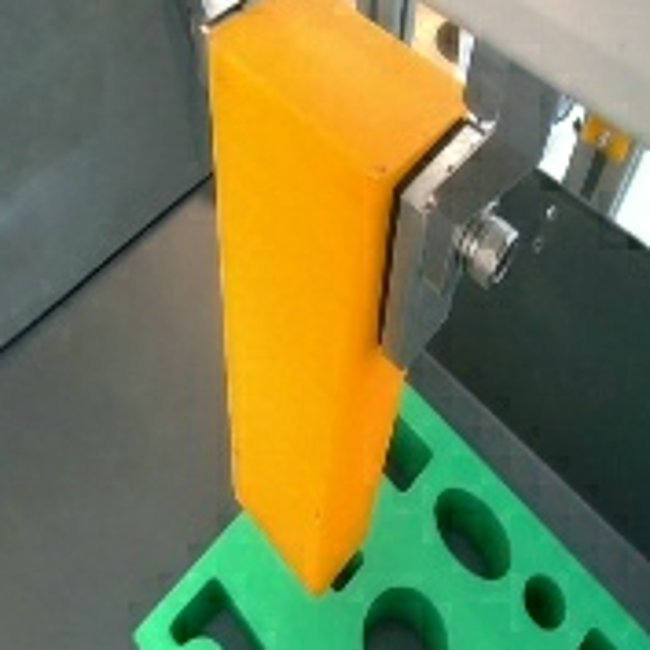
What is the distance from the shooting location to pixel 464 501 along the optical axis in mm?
405

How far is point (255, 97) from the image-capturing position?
12.2 cm

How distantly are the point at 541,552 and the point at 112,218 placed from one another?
1.435 ft

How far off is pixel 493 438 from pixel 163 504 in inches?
10.59

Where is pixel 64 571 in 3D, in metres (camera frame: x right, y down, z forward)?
(-0.194, 0.138, 0.409)

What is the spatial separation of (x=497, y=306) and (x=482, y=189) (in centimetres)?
36.0

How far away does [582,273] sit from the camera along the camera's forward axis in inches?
15.97

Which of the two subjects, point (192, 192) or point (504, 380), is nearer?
point (504, 380)

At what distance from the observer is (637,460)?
0.41 m

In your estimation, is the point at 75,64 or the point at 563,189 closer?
the point at 563,189

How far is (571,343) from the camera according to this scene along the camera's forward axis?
1.391 feet

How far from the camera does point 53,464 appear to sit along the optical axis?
1.476 ft

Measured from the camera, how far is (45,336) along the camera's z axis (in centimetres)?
51.0

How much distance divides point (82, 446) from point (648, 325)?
424 millimetres

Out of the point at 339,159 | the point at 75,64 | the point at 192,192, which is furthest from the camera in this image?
the point at 192,192

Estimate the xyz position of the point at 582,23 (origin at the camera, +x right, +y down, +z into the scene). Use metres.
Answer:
(0.030, -0.027, 0.071)

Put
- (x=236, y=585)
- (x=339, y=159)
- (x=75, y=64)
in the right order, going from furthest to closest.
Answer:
1. (x=75, y=64)
2. (x=236, y=585)
3. (x=339, y=159)

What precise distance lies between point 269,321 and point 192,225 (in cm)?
44.5

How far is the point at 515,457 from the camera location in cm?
46.6

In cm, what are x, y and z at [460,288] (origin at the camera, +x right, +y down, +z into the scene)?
(11.0, -2.2, 47.3)

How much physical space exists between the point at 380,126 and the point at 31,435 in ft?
1.45

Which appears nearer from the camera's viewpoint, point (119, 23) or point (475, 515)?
point (475, 515)

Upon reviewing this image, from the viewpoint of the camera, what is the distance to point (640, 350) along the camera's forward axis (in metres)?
0.39
